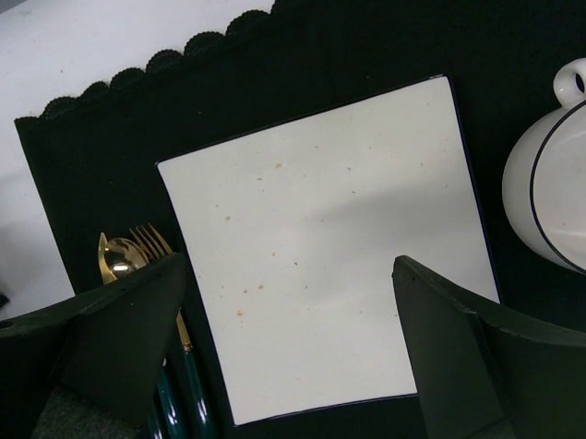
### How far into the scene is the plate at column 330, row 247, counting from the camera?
26.6 cm

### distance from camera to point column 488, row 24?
23.4 cm

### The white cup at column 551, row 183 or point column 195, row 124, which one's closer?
The white cup at column 551, row 183

